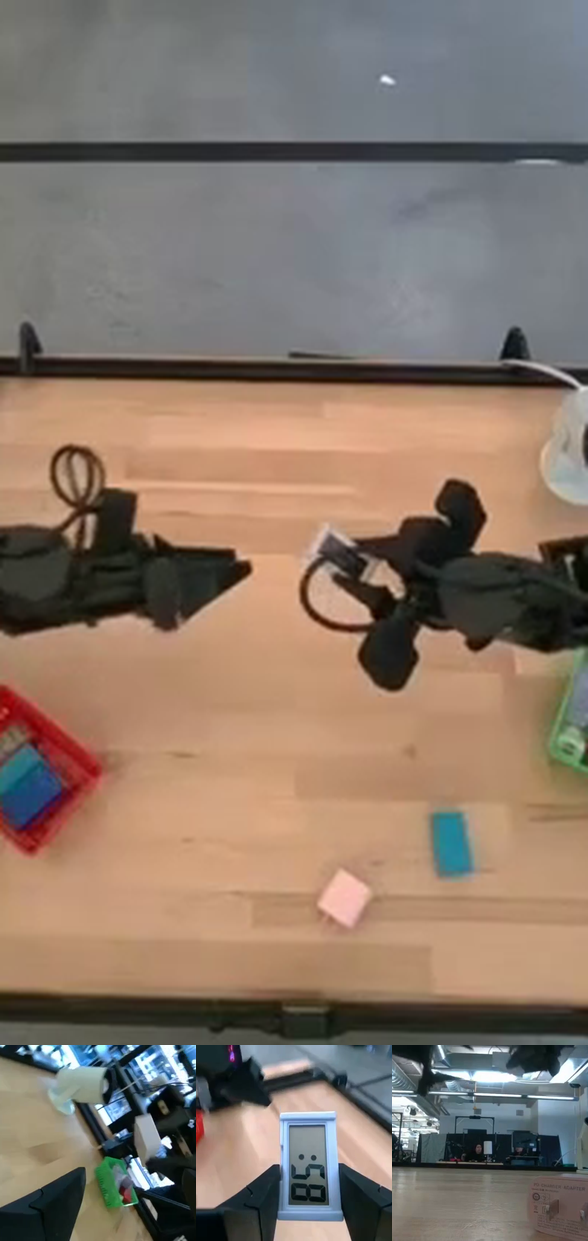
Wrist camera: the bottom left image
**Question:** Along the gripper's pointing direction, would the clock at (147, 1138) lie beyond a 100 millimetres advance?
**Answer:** Nope.

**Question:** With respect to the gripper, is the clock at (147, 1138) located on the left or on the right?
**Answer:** Right.

